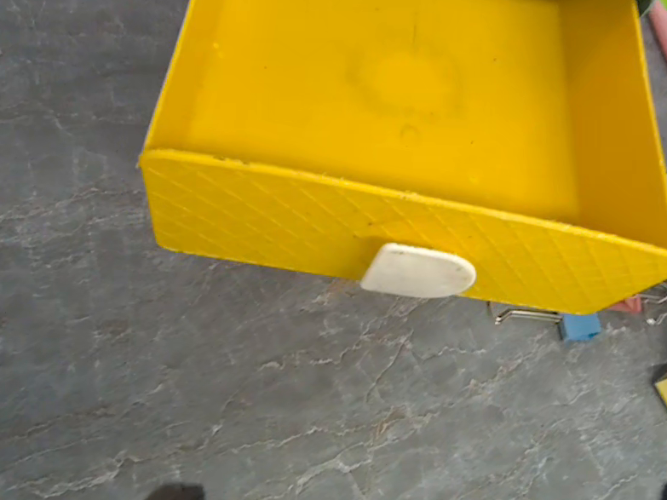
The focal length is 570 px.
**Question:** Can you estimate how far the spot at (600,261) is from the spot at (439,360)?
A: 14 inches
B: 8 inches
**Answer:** B: 8 inches

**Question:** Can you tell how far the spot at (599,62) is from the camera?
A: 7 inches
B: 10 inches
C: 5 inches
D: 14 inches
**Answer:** B: 10 inches

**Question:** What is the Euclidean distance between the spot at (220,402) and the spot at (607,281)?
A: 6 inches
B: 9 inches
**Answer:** B: 9 inches

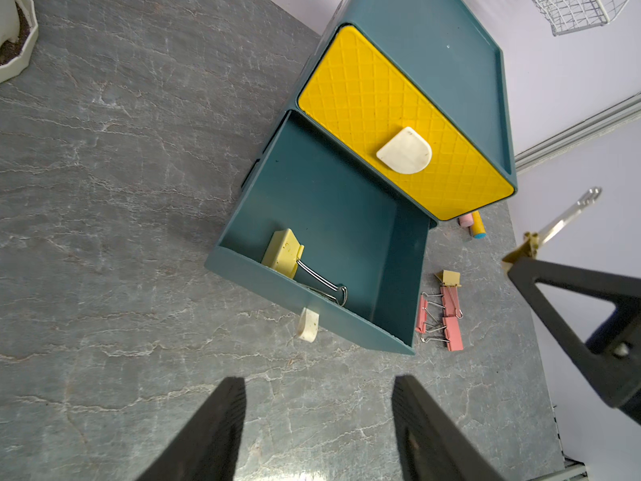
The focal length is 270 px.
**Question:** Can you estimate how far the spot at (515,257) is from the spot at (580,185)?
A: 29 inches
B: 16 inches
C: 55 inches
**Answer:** A: 29 inches

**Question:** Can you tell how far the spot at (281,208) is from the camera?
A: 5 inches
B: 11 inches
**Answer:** B: 11 inches

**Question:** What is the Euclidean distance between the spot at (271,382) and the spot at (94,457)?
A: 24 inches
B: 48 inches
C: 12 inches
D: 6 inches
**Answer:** D: 6 inches

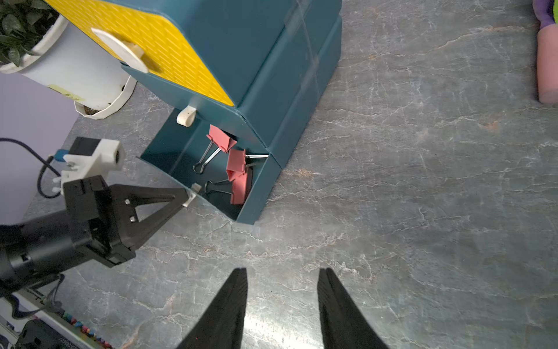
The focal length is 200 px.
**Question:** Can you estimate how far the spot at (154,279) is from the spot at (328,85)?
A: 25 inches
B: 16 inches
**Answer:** B: 16 inches

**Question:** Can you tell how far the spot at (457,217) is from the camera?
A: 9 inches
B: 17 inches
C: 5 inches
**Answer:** A: 9 inches

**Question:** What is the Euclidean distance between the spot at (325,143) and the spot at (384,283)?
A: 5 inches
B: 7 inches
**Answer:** B: 7 inches

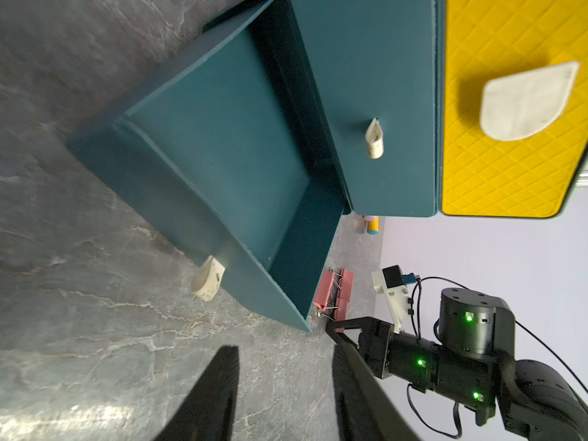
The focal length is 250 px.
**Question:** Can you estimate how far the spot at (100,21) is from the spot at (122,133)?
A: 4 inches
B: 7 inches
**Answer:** A: 4 inches

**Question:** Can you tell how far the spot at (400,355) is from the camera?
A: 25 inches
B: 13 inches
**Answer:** B: 13 inches

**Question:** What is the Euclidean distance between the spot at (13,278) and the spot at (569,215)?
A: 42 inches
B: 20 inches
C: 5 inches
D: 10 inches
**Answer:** A: 42 inches

